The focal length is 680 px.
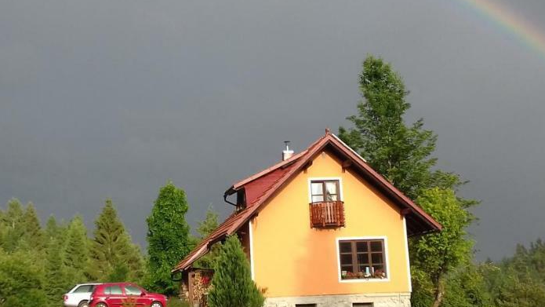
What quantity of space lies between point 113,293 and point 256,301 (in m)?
9.89

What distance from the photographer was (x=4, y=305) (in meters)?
47.5

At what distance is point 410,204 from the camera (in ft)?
114

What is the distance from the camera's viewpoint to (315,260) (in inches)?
1341

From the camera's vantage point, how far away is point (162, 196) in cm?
5151

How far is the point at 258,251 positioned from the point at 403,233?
24.8 feet

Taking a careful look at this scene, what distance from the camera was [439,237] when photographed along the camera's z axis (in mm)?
46285

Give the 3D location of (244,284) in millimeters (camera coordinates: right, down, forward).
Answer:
(-1192, 5380, 28542)

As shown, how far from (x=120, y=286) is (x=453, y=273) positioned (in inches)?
1033

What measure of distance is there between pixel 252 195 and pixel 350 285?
6.96 metres

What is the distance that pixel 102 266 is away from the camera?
7968 centimetres

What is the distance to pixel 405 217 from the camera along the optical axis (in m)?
35.8

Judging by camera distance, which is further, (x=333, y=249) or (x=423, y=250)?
(x=423, y=250)

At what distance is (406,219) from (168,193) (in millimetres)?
21324

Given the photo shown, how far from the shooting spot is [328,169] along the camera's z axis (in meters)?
35.0

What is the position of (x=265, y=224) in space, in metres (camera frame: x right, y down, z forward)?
(-0.38, 3.50, 33.92)

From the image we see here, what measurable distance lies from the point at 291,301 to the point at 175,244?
18.9 m

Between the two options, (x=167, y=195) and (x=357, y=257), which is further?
(x=167, y=195)

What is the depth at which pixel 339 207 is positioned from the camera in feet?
112

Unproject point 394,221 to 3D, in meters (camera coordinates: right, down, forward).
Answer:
(6.12, 3.42, 35.49)

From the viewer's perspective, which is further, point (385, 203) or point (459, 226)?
point (459, 226)
